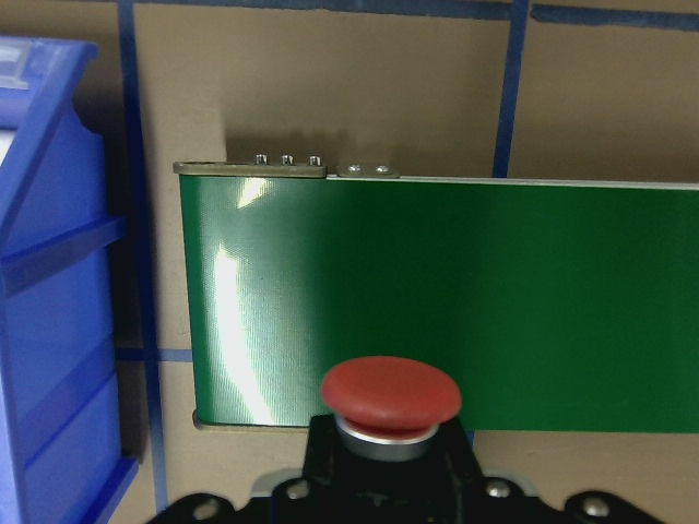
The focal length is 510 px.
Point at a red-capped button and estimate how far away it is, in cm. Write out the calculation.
Location: (384, 395)
Endpoints: (321, 395), (460, 395)
Apparent span = 460 - 321 = 139 px
Real span: about 4.2 cm
Depth = focal length * real span / apparent span = 510 * 4.2 / 139 = 15.4 cm
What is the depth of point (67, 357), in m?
0.296
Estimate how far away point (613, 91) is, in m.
0.321
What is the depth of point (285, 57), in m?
0.315
